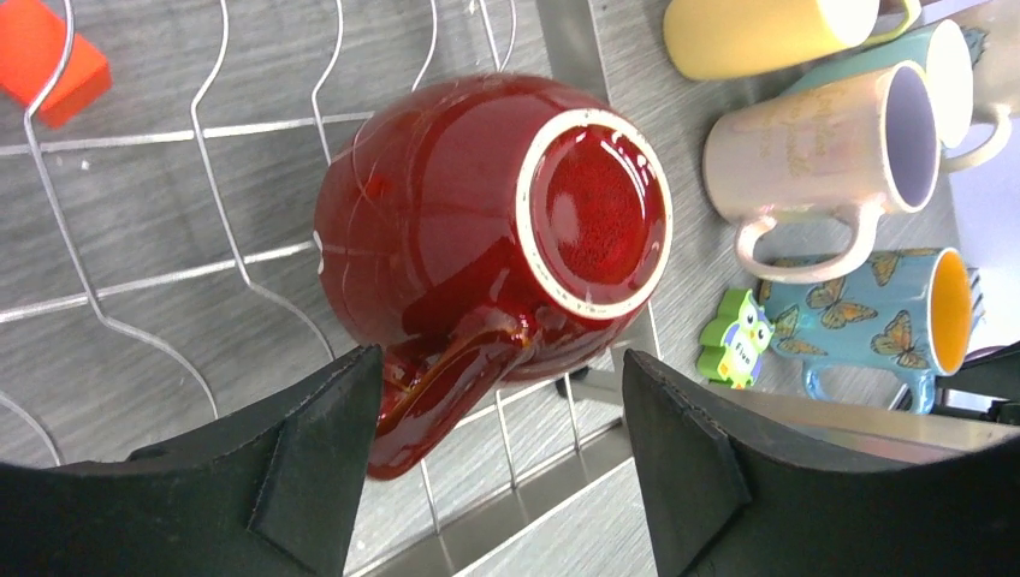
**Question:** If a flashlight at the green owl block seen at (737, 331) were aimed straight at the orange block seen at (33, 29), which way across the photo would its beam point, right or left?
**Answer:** left

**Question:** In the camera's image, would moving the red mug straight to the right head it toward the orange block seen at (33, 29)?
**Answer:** no

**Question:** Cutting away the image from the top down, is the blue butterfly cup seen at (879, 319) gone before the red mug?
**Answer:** no

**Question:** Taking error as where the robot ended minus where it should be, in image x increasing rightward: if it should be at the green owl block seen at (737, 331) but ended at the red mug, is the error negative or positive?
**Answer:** negative

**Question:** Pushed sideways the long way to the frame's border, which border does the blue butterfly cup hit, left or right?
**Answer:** left

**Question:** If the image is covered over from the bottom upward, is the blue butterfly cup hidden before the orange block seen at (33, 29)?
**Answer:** yes

